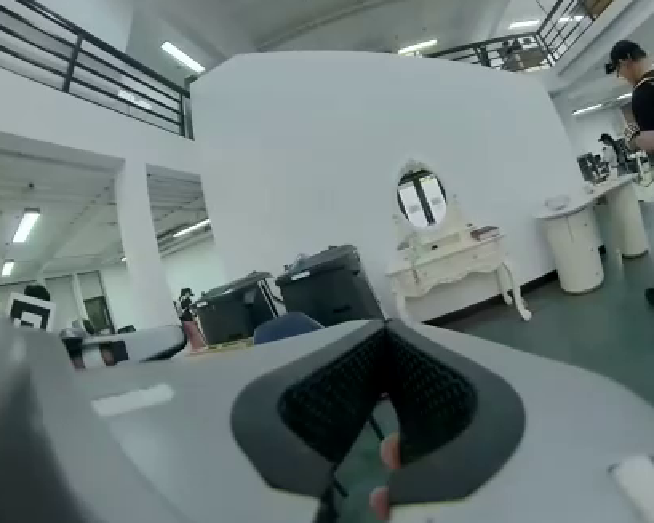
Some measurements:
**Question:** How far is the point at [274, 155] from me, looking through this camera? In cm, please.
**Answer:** It's roughly 239.7 centimeters from the lens.

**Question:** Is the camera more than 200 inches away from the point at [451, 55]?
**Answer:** No.

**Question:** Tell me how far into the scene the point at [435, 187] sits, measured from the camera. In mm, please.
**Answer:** 1998 millimeters from the camera.

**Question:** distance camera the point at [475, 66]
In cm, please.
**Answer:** About 160.9 centimeters.

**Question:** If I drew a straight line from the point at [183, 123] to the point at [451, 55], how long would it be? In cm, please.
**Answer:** About 440.0 centimeters apart.

